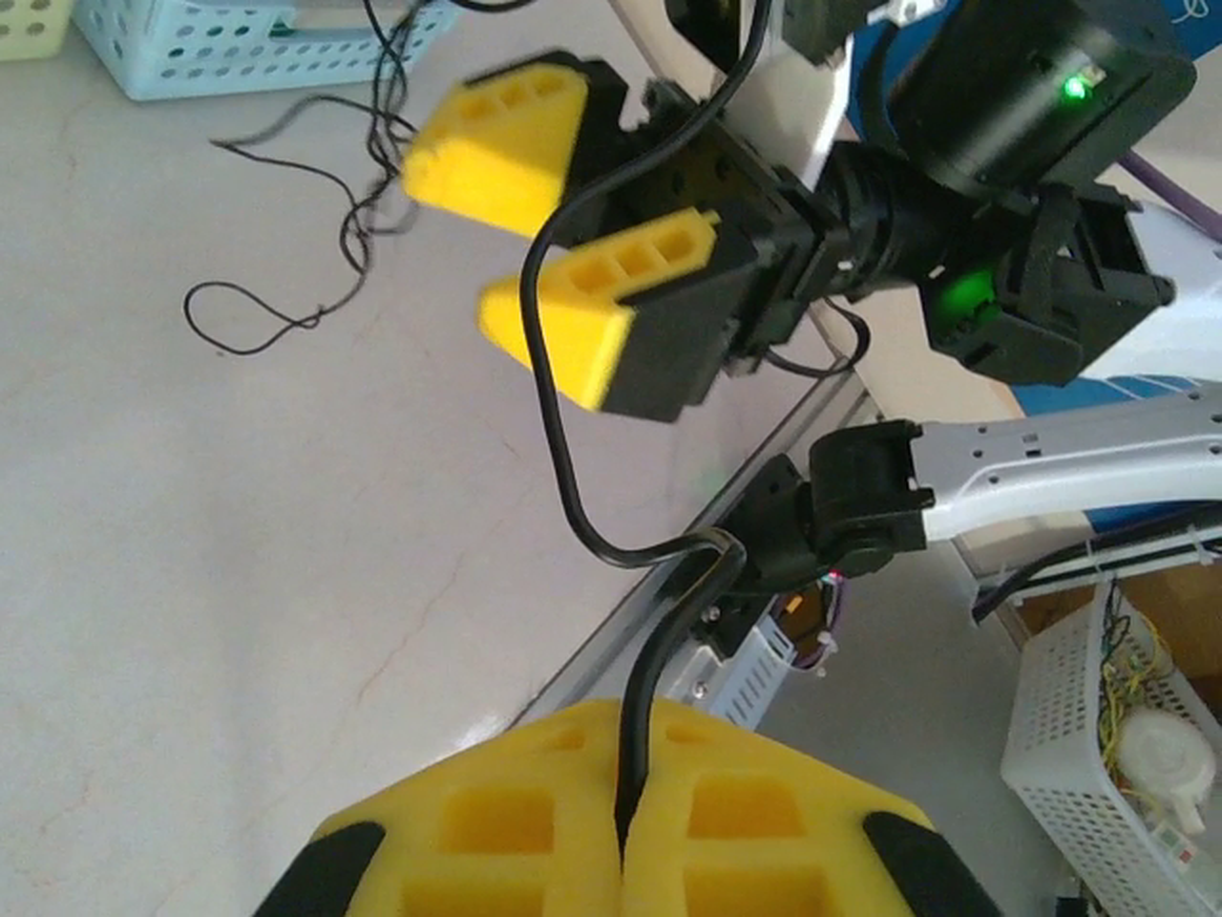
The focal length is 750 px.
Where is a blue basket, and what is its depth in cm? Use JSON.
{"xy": [167, 48], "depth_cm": 34.9}
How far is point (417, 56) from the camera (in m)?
0.485
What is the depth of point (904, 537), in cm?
45.9
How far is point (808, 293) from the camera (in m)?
0.220
